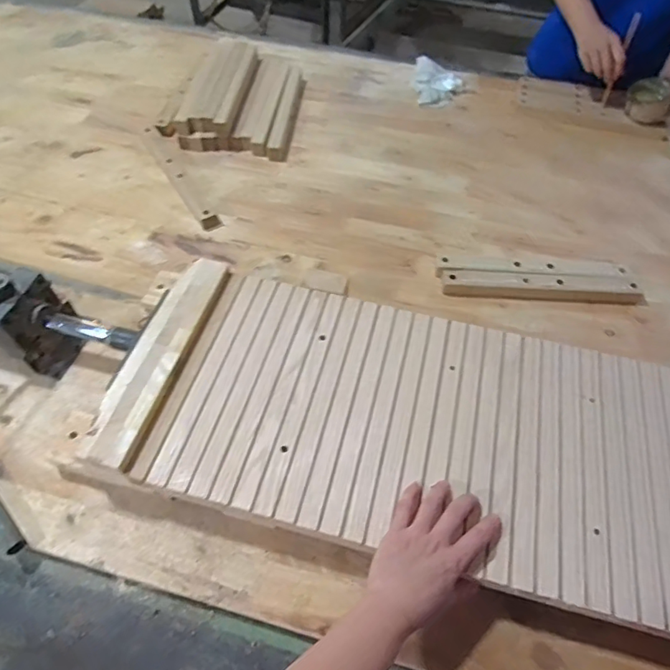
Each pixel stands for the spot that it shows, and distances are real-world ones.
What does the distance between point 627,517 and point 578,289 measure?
1.218 ft

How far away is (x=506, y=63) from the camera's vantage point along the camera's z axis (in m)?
2.376

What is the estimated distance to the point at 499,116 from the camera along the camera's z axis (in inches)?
42.68

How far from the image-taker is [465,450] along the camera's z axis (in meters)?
0.574

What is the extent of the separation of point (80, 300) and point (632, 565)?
811 mm

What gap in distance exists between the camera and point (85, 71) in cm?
115.4

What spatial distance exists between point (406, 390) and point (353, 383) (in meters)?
0.067

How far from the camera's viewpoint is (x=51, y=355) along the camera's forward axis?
2.305 feet

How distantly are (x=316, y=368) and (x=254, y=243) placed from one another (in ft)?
1.056

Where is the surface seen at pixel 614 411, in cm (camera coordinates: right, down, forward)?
(34.4, 9.5, 60.7)

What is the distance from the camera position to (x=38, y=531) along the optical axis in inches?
22.69

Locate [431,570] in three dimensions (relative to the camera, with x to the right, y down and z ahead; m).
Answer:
(0.092, 0.226, 0.472)

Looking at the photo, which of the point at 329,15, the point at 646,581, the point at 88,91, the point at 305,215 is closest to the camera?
the point at 646,581

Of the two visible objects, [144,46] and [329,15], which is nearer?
[144,46]

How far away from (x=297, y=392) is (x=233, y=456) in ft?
0.361

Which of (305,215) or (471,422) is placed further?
(305,215)

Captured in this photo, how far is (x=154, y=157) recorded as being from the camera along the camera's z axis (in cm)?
97.5

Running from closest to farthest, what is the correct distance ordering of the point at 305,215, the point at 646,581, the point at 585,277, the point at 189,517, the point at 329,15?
the point at 646,581 < the point at 189,517 < the point at 585,277 < the point at 305,215 < the point at 329,15

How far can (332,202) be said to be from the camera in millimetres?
917

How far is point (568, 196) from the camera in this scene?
37.07 inches

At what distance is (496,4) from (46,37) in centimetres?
166.4

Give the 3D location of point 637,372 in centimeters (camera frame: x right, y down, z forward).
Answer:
(38.9, 4.8, 63.5)

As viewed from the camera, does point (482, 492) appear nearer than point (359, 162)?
Yes
